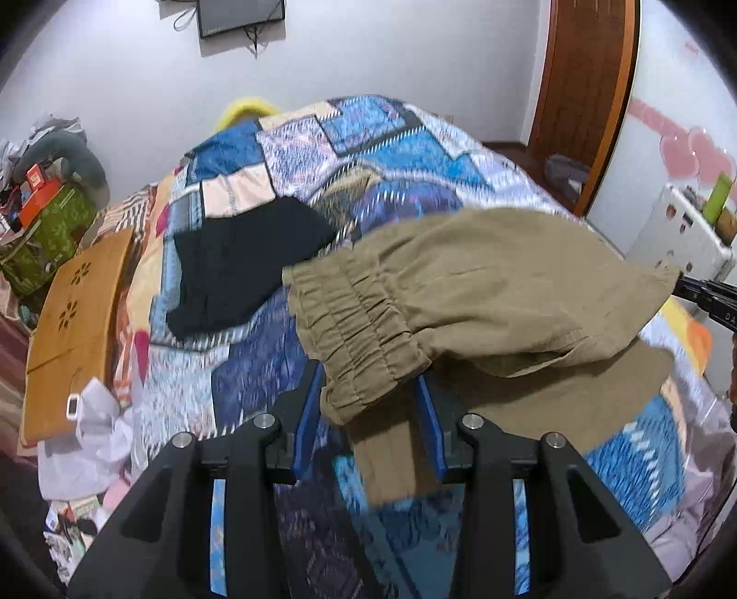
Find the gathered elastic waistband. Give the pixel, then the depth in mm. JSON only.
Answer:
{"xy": [359, 332], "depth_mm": 131}

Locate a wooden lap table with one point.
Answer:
[78,323]

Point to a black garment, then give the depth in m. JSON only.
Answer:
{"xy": [244, 271], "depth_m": 0.379}

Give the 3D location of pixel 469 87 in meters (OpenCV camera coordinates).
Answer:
(0.678, -1.436, 1.459)

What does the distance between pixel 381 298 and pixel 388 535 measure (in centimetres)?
12.4

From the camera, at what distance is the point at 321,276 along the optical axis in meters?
0.171

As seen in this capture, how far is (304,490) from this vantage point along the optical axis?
133 mm

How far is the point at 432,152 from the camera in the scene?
1.888 ft

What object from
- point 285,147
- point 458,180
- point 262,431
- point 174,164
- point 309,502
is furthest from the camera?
point 174,164

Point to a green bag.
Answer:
(42,239)

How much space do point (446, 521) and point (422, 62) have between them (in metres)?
1.905

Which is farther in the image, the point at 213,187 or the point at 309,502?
the point at 213,187

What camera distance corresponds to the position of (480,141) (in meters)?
1.868

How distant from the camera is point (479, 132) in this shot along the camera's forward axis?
1.796 metres

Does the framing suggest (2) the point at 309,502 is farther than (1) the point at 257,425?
Yes

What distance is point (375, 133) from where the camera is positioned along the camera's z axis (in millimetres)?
619

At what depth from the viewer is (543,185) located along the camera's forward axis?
5.269 ft

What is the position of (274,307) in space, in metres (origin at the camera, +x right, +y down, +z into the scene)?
(-0.106, 0.010, 0.302)

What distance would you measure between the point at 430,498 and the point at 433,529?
1.8 cm

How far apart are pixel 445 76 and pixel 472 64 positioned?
9.90 inches

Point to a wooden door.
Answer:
(585, 92)

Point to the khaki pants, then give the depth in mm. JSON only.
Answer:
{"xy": [484, 295], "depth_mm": 135}

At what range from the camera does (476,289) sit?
137mm
